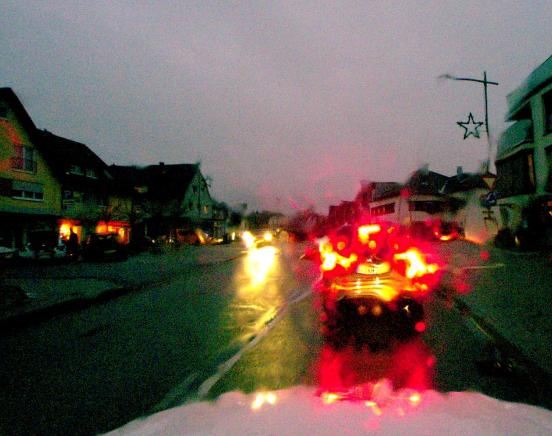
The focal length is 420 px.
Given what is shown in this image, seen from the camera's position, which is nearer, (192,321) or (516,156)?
(192,321)

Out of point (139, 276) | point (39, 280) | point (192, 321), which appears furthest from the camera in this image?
point (139, 276)

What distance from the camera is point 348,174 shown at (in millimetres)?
7202

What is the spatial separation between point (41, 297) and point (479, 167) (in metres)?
17.4

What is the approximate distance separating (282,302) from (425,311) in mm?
3116

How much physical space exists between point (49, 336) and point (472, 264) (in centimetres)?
1273

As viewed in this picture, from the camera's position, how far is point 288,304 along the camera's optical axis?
8718 millimetres

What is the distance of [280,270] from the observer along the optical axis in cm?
1601

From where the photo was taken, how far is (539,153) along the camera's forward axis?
2316cm

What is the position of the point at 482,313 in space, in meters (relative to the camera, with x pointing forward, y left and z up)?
(6.92, -3.62, -1.66)

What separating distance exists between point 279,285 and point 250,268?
5.40 metres

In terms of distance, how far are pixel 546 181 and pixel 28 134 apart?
3855cm

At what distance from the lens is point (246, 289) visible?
11.2 meters

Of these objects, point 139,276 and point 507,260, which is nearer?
point 139,276

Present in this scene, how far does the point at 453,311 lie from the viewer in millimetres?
7577

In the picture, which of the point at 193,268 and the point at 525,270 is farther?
the point at 193,268

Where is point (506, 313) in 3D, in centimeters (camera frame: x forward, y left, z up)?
(680, -400, -164)

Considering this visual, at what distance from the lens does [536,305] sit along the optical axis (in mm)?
7044

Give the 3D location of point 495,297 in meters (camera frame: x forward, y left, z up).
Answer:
(8.24, -4.60, -1.63)

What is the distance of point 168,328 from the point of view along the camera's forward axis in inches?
280

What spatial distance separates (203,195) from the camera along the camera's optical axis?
2861 inches

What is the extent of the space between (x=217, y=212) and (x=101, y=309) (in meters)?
73.9

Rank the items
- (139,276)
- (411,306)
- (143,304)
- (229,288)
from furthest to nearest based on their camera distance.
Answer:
(139,276) > (229,288) > (143,304) > (411,306)
